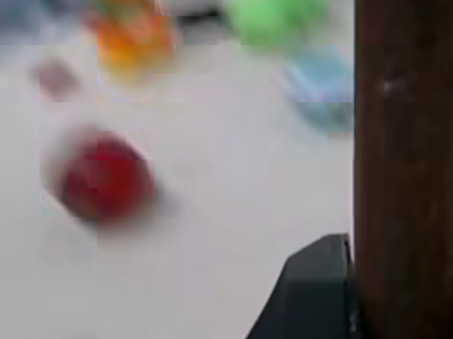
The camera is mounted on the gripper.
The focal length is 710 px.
Operator: Give me the width of the dark red apple-like fruit at (105, 183), please. (in centimetres)
Robot: Around 5.1 centimetres.
Operator: Please report the distance between the lens and the dark red apple-like fruit at (105, 183). (in centimetres)
Robot: Around 40.9 centimetres.
